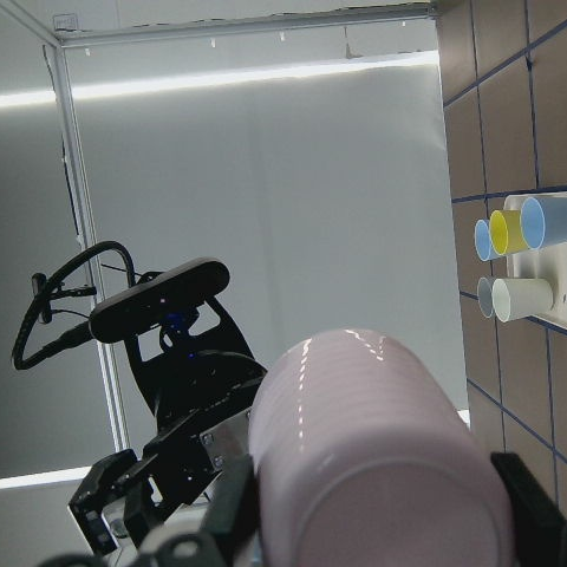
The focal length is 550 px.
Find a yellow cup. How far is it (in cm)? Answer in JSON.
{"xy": [507, 236], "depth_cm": 90.7}
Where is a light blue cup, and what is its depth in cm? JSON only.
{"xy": [551, 219], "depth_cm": 76.9}
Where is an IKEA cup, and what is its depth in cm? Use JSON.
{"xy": [520, 298], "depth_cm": 93.3}
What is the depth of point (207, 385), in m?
0.312
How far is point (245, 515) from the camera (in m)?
0.131
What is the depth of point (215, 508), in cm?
12.5
